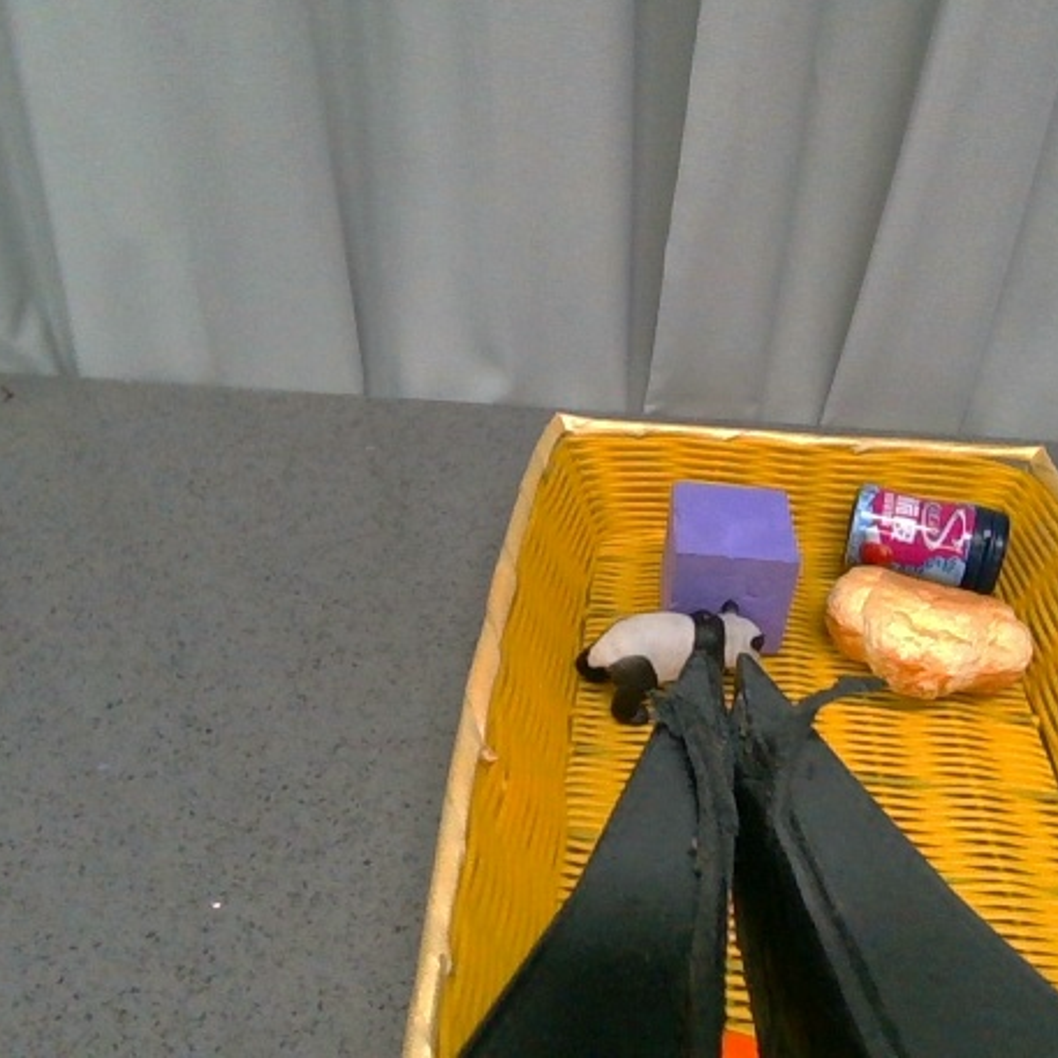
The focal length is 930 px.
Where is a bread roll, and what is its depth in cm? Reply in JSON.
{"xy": [934, 640], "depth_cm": 41.1}
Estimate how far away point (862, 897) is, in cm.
6.5
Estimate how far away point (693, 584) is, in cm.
43.1
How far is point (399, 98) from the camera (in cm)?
54.7
